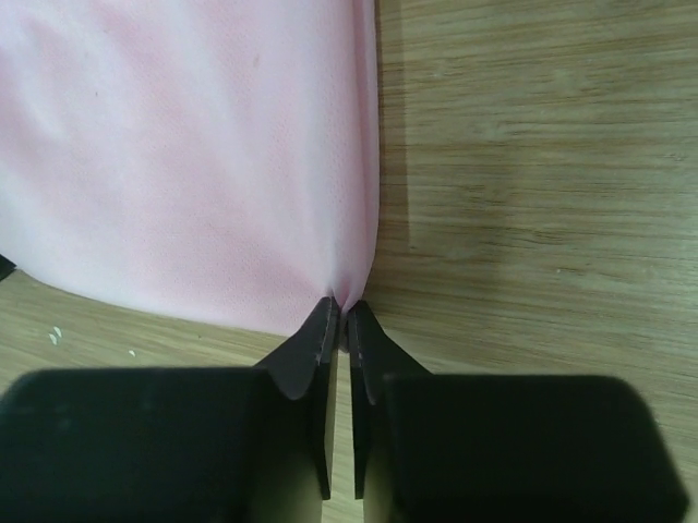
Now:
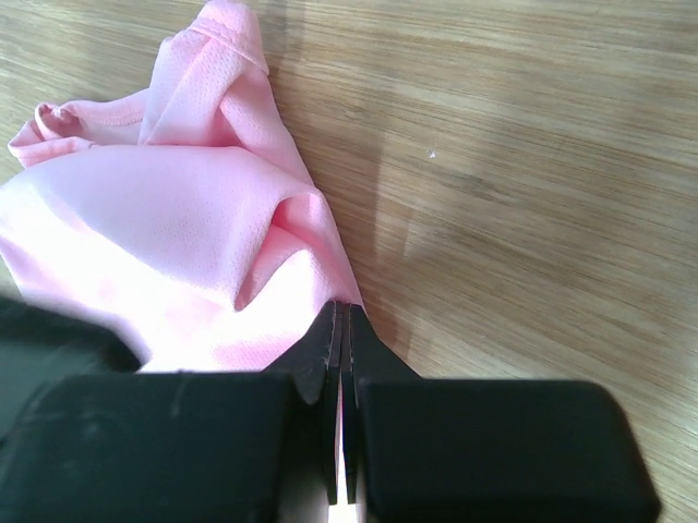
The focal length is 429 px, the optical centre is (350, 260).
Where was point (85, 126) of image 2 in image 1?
out of view
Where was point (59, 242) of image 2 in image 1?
out of view
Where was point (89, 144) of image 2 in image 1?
out of view
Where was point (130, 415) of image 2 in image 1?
on the gripper
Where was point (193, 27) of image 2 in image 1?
out of view
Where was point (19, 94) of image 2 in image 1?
out of view
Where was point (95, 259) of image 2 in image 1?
out of view
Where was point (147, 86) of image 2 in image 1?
out of view
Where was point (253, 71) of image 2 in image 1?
out of view
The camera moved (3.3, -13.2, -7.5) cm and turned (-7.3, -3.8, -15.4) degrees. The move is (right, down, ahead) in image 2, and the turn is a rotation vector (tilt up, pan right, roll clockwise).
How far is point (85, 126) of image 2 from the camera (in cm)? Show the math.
Same point in image 1: out of view, so can't triangulate
Depth by eye: about 22.9 cm
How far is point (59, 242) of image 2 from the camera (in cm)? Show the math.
Same point in image 1: out of view, so can't triangulate
Depth by eye: about 22.6 cm
